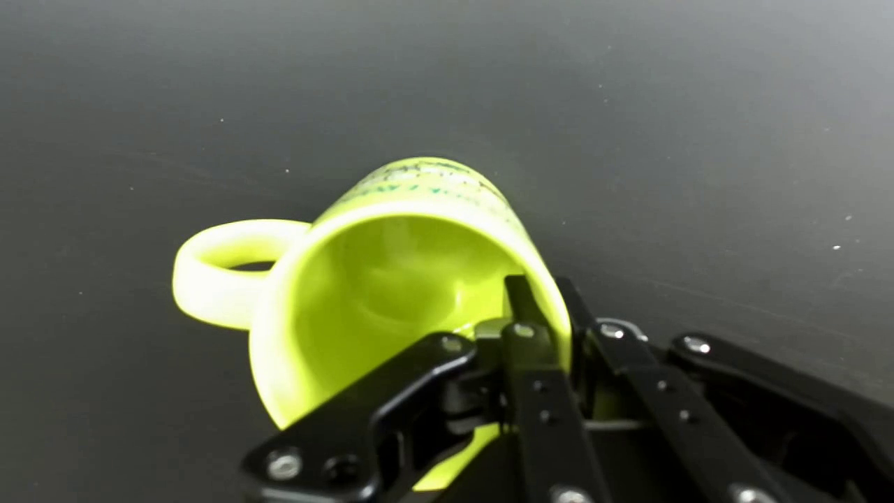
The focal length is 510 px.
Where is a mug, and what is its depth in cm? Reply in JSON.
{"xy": [386, 274], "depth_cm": 21.2}
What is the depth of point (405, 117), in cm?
21.0
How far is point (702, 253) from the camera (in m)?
0.22
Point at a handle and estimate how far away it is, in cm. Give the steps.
Location: (215, 290)
Endpoints: (196, 318), (254, 220)
Size in pixels = sqrt((254 - 196)**2 + (318 - 220)**2) = 114 px
Real size ~ 3.7 cm
Distance from the camera = focal length * real size / size in pixels = 510 * 3.7 / 114 = 16.6 cm
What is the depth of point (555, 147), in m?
0.21
